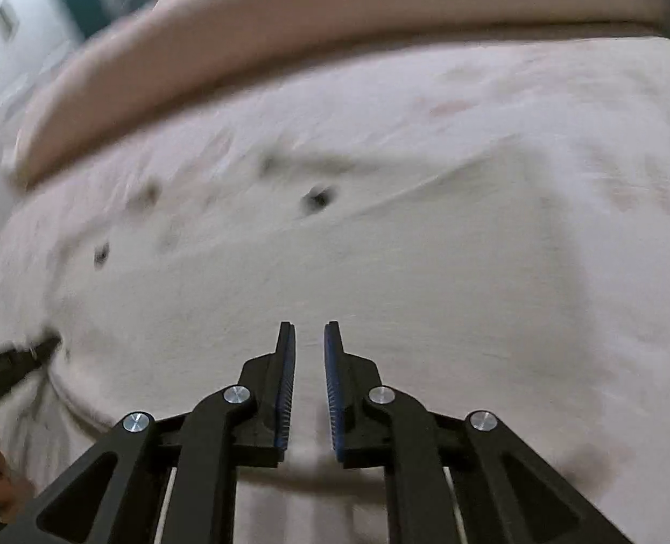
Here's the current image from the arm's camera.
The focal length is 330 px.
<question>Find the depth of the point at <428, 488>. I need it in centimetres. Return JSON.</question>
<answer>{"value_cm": 5}</answer>
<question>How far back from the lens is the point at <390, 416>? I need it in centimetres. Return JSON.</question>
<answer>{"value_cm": 7}</answer>
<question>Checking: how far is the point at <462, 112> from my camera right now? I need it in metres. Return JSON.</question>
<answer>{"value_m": 0.28}</answer>
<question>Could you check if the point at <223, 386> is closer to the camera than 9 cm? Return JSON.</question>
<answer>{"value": false}</answer>
